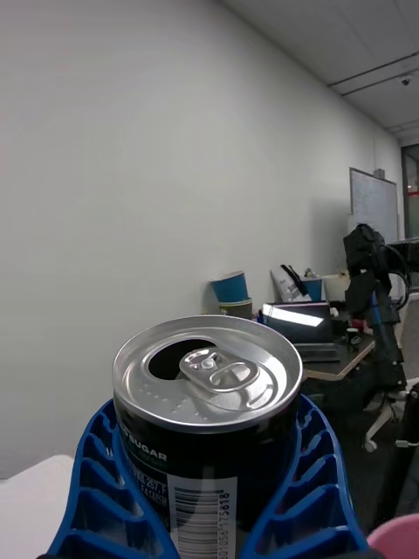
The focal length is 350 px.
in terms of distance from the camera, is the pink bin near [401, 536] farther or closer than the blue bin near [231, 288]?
closer

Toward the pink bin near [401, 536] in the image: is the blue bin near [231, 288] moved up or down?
down

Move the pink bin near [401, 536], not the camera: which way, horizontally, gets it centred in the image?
left

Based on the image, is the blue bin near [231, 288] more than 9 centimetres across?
Yes

